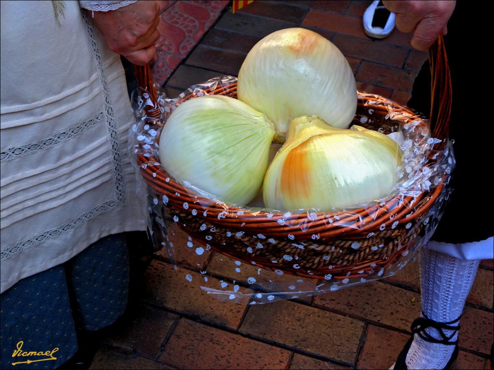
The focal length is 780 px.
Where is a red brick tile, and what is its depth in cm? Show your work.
Location: (305, 329)
Opposite edges: (245, 316), (358, 341)
Size in the image = √((358 - 245)² + (341 - 316)²) = 116 px
Physical size ≈ 20.5 cm
Distance = focal length × physical size / size in the image = 780 × 20.5 / 116 = 137.8 cm
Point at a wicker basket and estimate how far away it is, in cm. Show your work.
Location: (316, 231)
Opposite edges: (163, 217), (443, 190)
Size in the image = √((443 - 163)² + (217 - 190)²) = 281 px
Physical size ≈ 33.4 cm
Distance = focal length × physical size / size in the image = 780 × 33.4 / 281 = 92.7 cm
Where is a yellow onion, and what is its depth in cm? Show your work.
Location: (331, 167)
Opposite edges: (265, 177), (401, 156)
Size in the image = √((401 - 265)² + (177 - 156)²) = 138 px
Physical size ≈ 16.7 cm
Distance = focal length × physical size / size in the image = 780 × 16.7 / 138 = 94.4 cm
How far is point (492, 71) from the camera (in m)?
0.988
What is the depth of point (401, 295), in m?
1.442
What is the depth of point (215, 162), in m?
0.975
